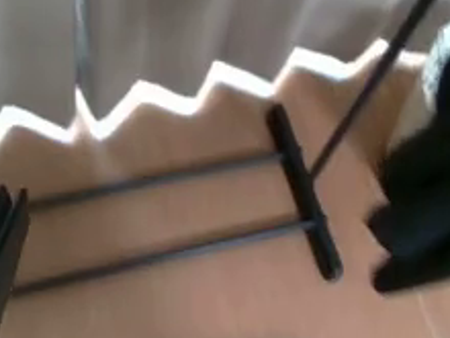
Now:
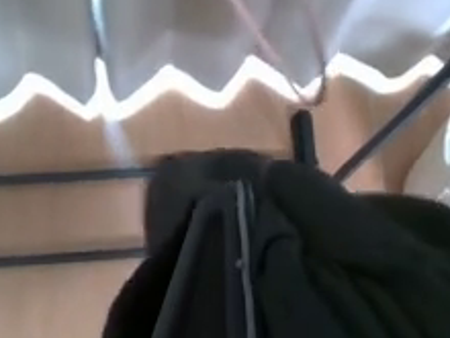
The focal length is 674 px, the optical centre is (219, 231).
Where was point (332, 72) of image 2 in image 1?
[292, 67]
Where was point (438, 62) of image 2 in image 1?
[385, 42]
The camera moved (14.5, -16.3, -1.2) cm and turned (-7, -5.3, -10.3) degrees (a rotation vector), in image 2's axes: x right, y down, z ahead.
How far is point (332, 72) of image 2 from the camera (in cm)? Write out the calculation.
Match in image 1: (292, 67)
Lens distortion: small
Corrected for the turn = (292, 67) rotated by (7, 5.3, 10.3) degrees = (397, -4)
Disparity in y = -4 − 72 = -76 px
Pixels from centre = -4 − 231 = -235 px
Depth = (focal length × move down − pixels from centre × move ahead) / disparity = (674 × (-16.3) − (-235) × (-1.2)) / (-76) = (-10986.2 − 282) / (-76) = -11268.2 / (-76) = 148.3 cm
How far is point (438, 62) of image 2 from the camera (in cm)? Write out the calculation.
Match in image 1: (385, 42)
Lens distortion: small
Corrected for the turn = (385, 42) rotated by (7, 5.3, 10.3) degrees = (503, -16)
Disparity in y = -16 − 62 = -78 px
Pixels from centre = -16 − 231 = -247 px
Depth = (focal length × move down − pixels from centre × move ahead) / disparity = (674 × (-16.3) − (-247) × (-1.2)) / (-78) = (-10986.2 − 296.4) / (-78) = -11282.6 / (-78) = 144.6 cm
